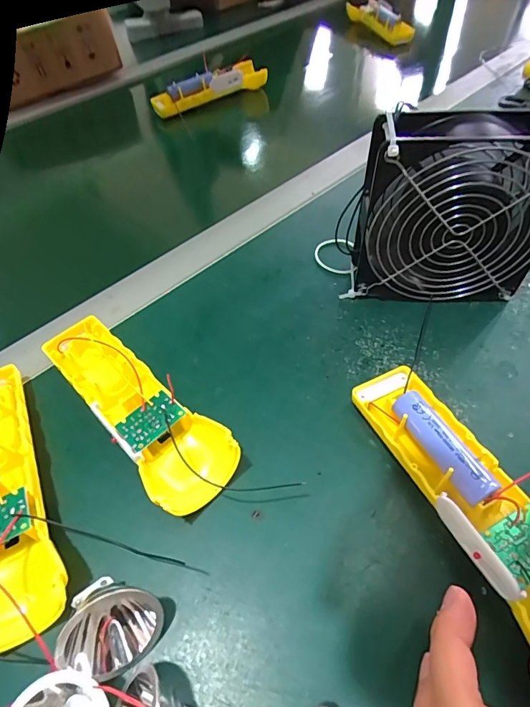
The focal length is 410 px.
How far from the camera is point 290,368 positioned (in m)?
0.286

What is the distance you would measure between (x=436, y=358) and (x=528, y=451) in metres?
0.079

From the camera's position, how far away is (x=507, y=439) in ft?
0.808

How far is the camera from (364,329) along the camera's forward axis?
303 mm

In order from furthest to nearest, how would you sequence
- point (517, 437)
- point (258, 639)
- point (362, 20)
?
point (362, 20), point (517, 437), point (258, 639)

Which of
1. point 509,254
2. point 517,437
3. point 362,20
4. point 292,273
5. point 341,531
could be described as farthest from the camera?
point 362,20

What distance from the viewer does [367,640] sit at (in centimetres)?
19.2

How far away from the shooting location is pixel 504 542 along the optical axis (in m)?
0.190

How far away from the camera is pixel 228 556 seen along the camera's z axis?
217mm

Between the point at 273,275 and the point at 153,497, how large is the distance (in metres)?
0.205

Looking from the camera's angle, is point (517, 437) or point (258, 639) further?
point (517, 437)

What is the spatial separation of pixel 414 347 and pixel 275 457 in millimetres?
129

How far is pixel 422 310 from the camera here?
1.025 ft

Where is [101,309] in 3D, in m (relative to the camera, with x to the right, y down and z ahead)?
(-0.132, -0.035, 0.327)

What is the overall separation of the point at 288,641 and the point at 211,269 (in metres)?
0.271

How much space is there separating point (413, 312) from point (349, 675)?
232 millimetres

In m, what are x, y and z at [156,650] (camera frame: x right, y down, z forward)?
(-0.052, 0.141, 0.194)

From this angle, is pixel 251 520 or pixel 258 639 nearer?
pixel 258 639

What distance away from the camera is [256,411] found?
0.270 metres

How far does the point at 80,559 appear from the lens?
0.220 m

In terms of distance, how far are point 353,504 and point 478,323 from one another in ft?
0.554

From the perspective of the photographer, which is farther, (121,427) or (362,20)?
(362,20)

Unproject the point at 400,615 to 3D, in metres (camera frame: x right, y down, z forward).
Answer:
(0.065, 0.126, 0.196)
